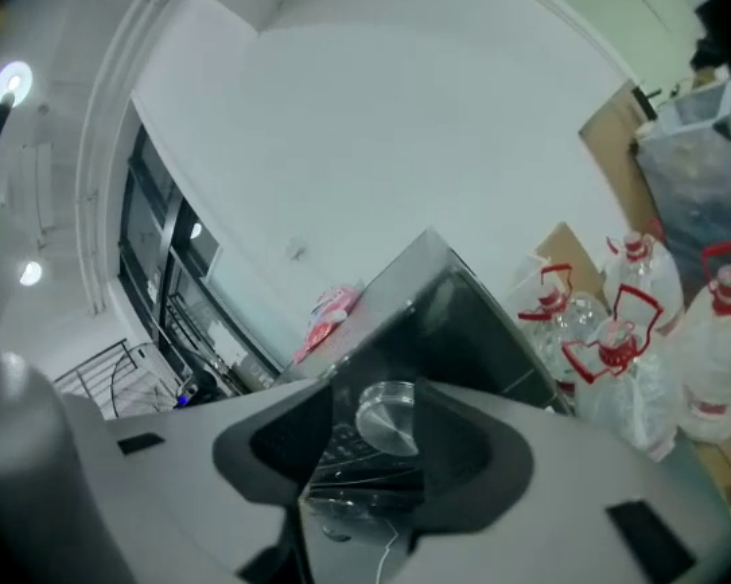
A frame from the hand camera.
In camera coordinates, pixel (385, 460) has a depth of 14 cm.
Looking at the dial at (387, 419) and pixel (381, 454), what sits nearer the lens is the dial at (387, 419).
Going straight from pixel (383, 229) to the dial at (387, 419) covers 80 cm.
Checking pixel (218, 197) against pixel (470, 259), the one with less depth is pixel (470, 259).
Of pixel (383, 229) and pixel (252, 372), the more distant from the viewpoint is pixel (252, 372).
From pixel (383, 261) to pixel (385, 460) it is 80 cm.
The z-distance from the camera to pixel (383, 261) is 89 cm.
